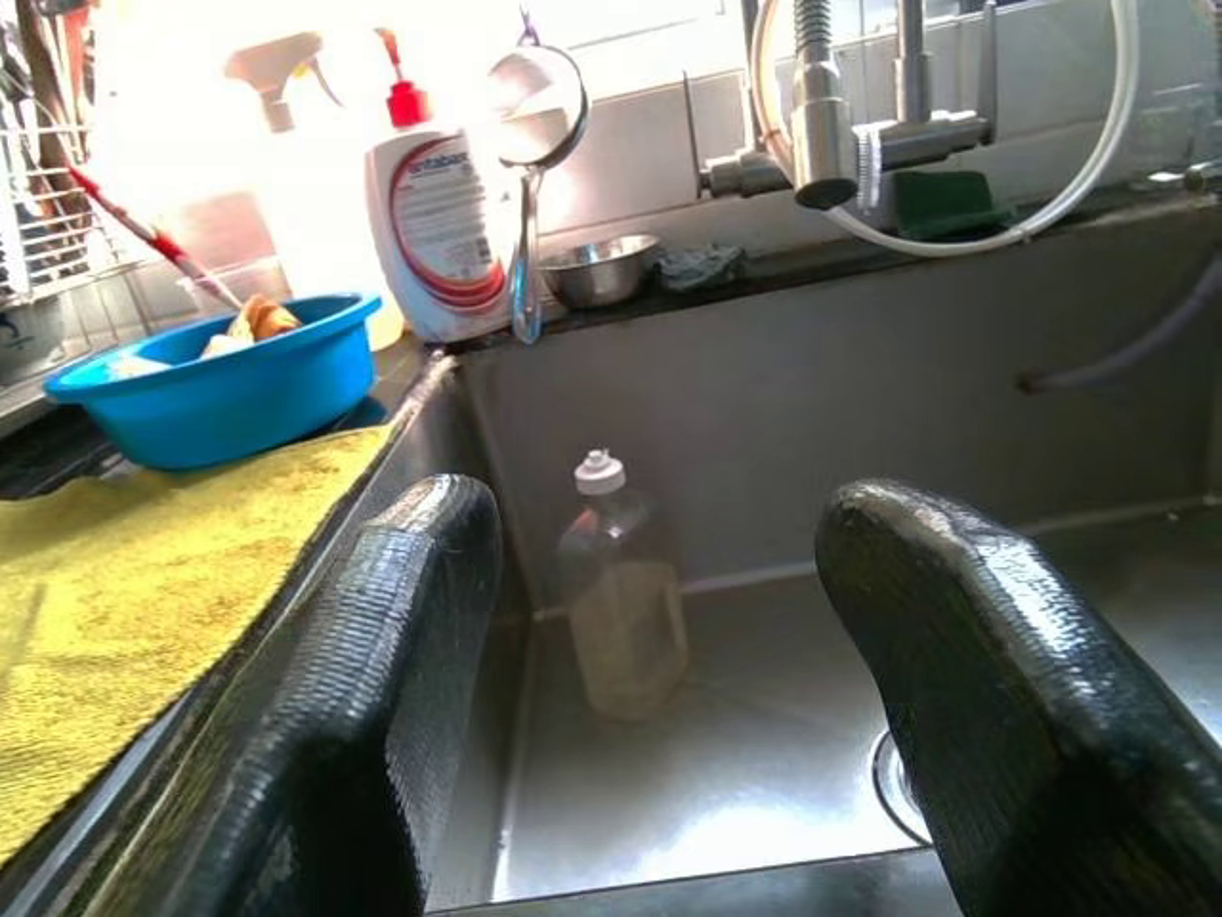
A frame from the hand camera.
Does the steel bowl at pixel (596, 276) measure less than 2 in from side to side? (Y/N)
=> N.
